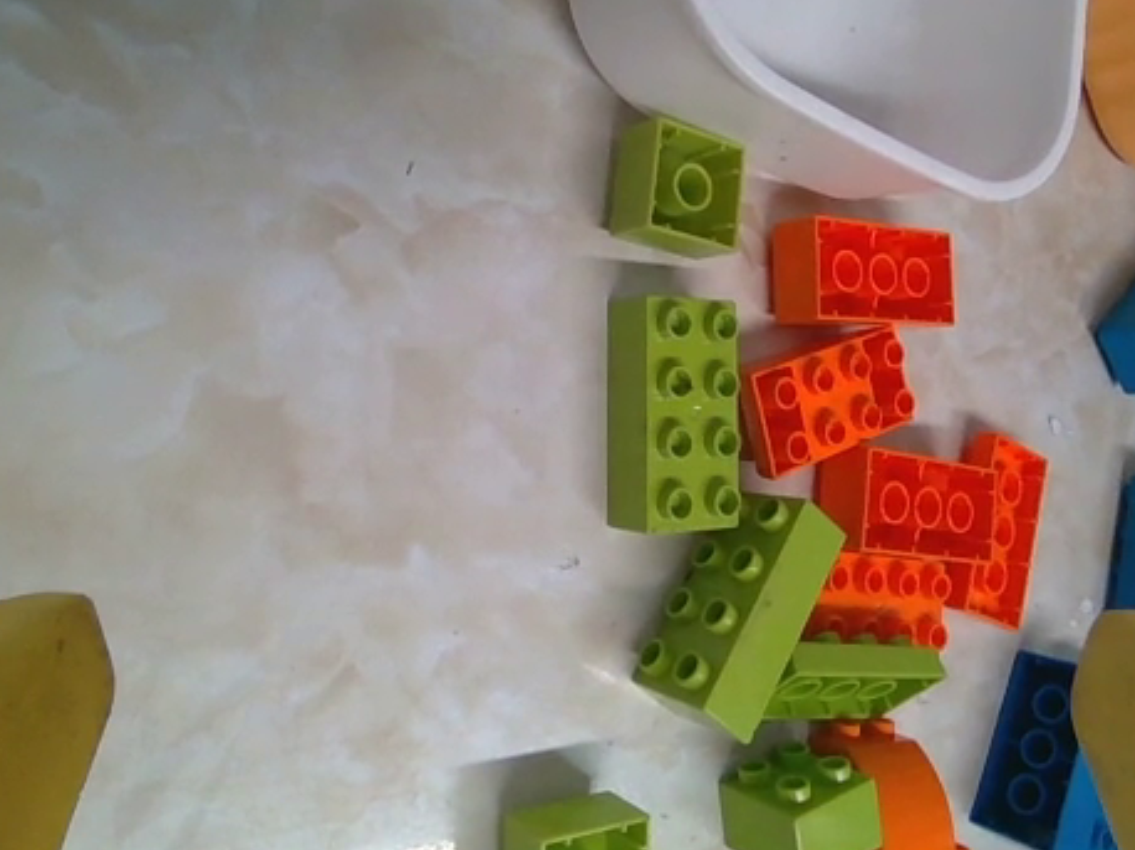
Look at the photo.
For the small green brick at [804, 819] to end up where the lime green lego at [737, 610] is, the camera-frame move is 1.8 cm left, 5.6 cm up and 0.0 cm forward.
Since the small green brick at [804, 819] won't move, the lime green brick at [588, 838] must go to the right in the image to meet it.
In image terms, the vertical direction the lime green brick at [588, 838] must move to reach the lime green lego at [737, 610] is up.
